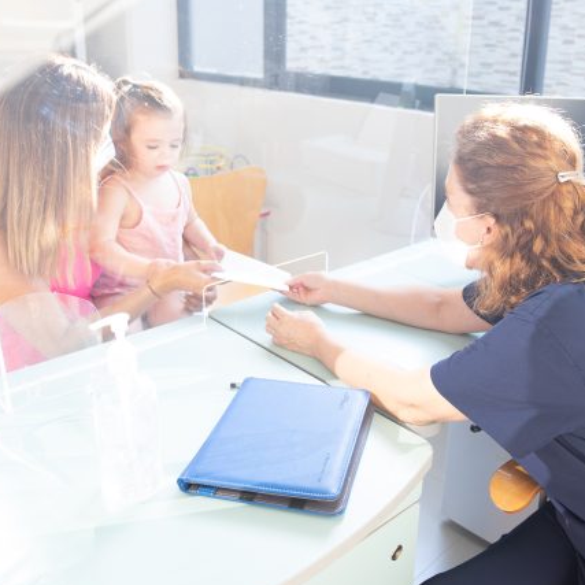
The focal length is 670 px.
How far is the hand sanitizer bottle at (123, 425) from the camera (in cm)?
101.0
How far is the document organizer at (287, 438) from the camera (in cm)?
95.7
